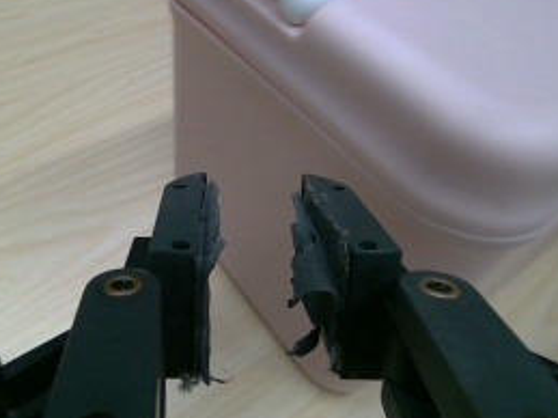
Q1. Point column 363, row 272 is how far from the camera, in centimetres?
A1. ~8.0 centimetres

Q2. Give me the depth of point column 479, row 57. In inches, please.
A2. ~5.1 inches

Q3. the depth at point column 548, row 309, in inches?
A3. ~10.5 inches

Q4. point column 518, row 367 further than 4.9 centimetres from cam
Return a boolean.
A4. true

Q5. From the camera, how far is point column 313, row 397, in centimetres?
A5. ~21.5 centimetres

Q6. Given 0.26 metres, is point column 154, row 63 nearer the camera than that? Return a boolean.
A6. false

